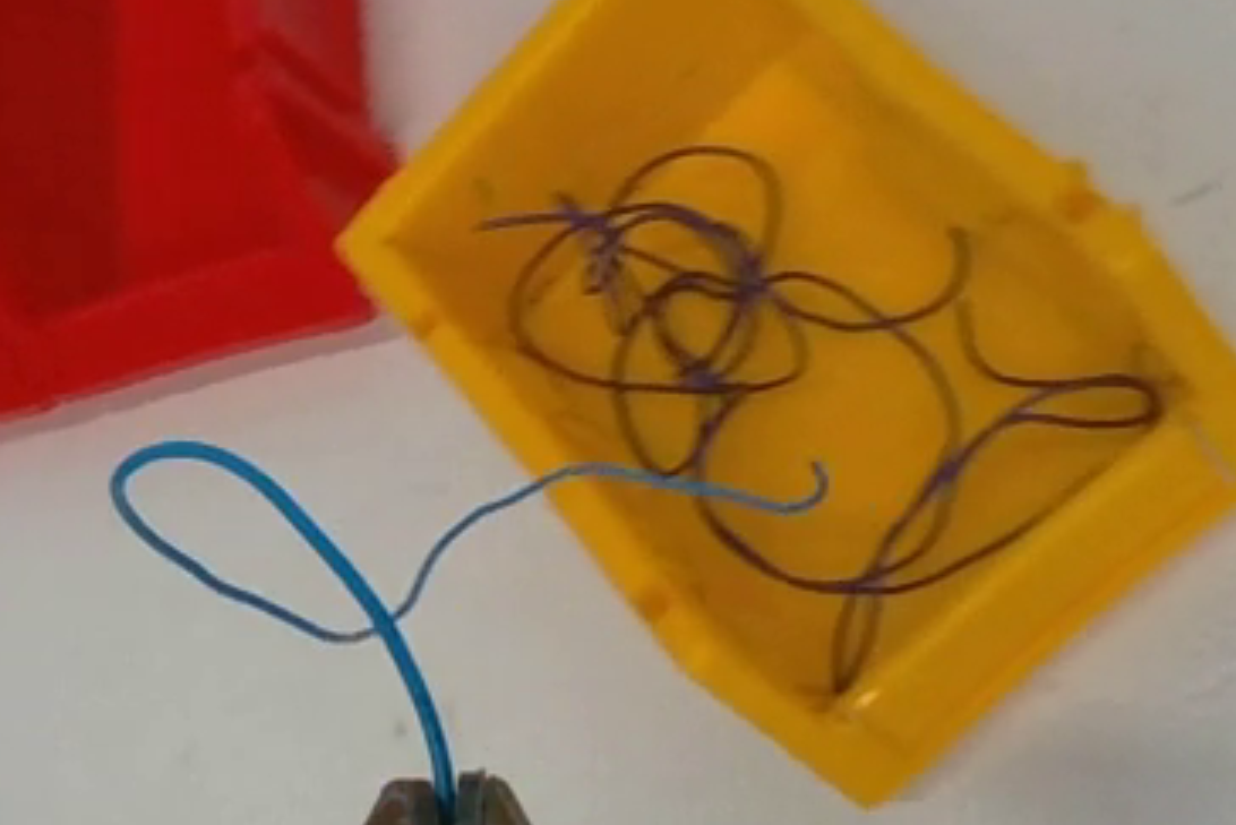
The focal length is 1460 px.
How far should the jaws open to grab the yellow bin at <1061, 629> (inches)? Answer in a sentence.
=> Width-wise, the yellow bin at <1061, 629> comes in at 4.7 in.
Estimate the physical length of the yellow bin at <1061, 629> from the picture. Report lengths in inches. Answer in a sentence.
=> Judging from the image, the yellow bin at <1061, 629> is about 7.2 in long.
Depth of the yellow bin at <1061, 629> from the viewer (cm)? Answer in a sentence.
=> The yellow bin at <1061, 629> has a depth from the camera of 31.5 cm.
